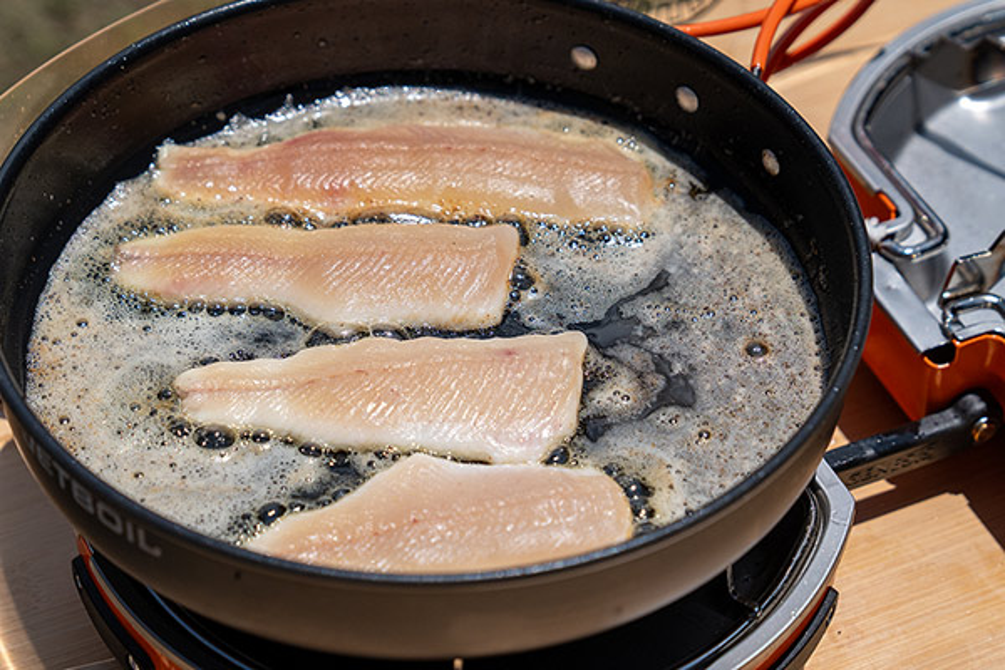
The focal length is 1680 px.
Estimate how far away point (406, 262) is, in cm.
49.5
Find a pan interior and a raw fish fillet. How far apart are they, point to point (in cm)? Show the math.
Pan interior: pixel (625, 288), depth ≈ 50.1 cm
Raw fish fillet: pixel (419, 175), depth ≈ 52.5 cm
Difference in the image plane ≈ 7.2 cm
Depth difference = 52.5 − 50.1 = 2.4 cm
Total distance = √(difference in the image plane² + depth difference²) = √(7.2² + 2.4²) = 7.6 cm
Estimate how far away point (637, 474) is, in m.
0.451
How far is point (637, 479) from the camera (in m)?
0.450
